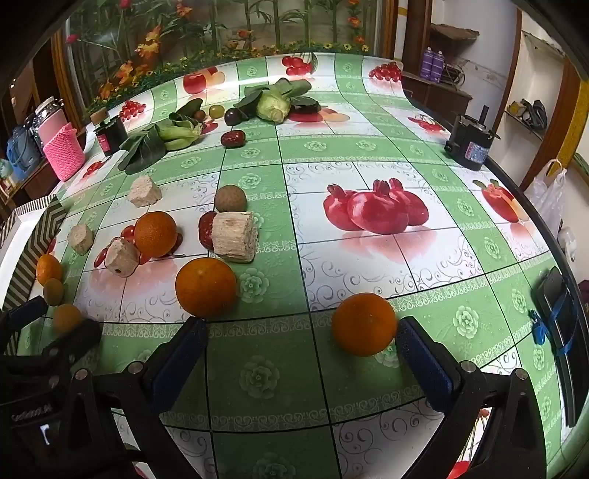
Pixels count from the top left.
Input: Pick the farther one: the point at column 172, row 296 or the point at column 182, row 111.
Output: the point at column 182, row 111
Input: Who is nearer to the camera, the point at column 360, row 418 or the point at column 491, row 255?
Output: the point at column 360, row 418
Input: So how far is the point at column 182, row 111 from the point at column 447, row 97? I need it in inches.
Output: ~56.1 in
